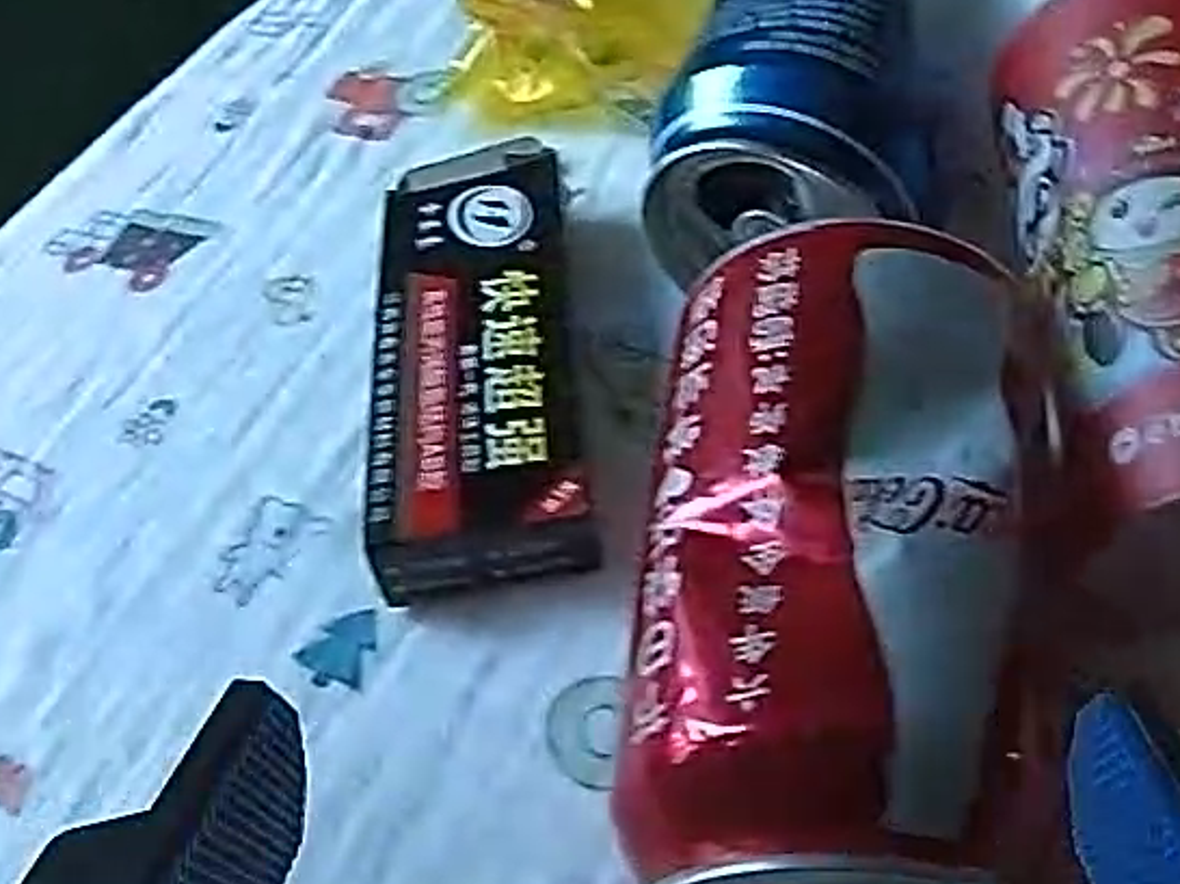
Suppose a toy car drives from the red printed cup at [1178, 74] straight to the photo's left side. Does it have to cross the middle of the photo?
Yes
Moving the red printed cup away from the photo's centre by pushing: which side is the pusher on, right or left?
Left
